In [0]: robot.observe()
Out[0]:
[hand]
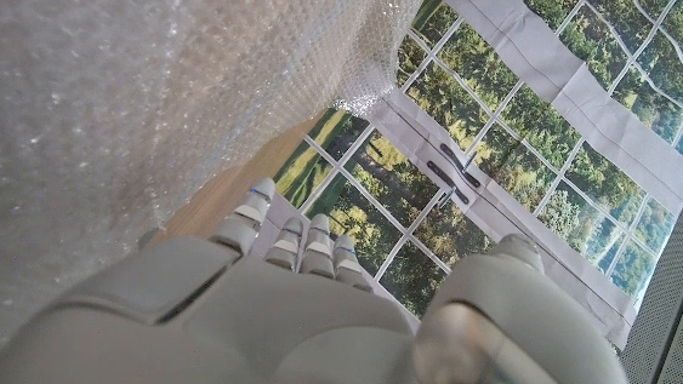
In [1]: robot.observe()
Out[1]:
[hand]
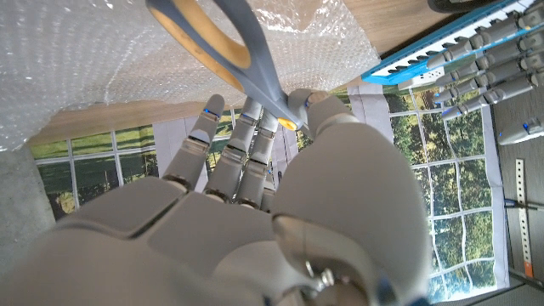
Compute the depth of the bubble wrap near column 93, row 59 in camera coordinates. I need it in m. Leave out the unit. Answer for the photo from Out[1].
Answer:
0.241
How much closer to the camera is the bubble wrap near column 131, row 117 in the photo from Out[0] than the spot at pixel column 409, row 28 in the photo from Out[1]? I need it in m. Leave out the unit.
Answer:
0.200
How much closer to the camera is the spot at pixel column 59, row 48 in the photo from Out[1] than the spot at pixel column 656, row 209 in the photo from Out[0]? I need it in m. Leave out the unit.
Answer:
0.351
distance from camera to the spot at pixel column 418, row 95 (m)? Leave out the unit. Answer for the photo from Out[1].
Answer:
0.749
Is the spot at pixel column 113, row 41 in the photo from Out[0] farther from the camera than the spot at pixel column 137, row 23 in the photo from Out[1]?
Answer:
No
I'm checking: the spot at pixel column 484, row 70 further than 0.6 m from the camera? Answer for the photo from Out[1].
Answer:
No
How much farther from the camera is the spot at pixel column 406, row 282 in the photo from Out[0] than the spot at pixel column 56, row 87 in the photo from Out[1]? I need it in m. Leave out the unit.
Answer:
0.276
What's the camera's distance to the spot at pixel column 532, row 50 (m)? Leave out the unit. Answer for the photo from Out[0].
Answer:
0.630
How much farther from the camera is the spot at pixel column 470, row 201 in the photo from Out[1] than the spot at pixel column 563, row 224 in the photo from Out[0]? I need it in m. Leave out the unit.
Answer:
0.196
